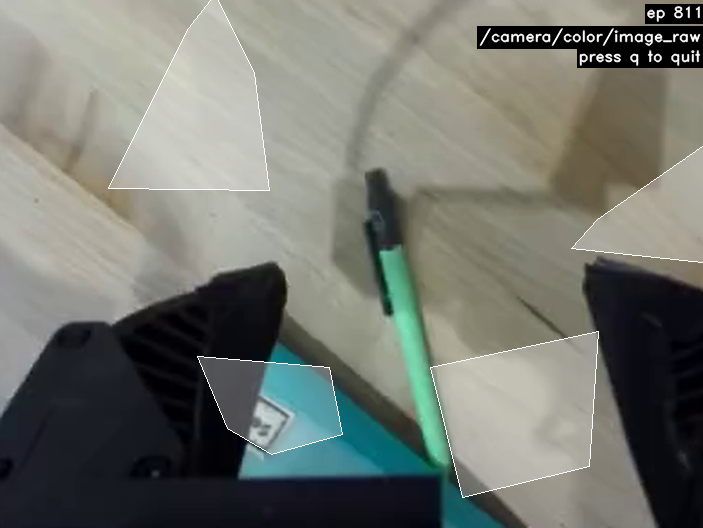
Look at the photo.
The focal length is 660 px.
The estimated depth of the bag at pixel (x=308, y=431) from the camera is 285 millimetres.
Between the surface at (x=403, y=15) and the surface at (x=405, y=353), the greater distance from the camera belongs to the surface at (x=405, y=353).
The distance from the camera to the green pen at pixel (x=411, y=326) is 286 millimetres.
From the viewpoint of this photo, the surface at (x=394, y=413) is 311 millimetres away.
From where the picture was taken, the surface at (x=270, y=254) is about 305 millimetres away.
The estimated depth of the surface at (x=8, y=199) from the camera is 342 millimetres.
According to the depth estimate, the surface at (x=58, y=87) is 312 millimetres from the camera.
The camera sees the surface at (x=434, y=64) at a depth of 253 millimetres.
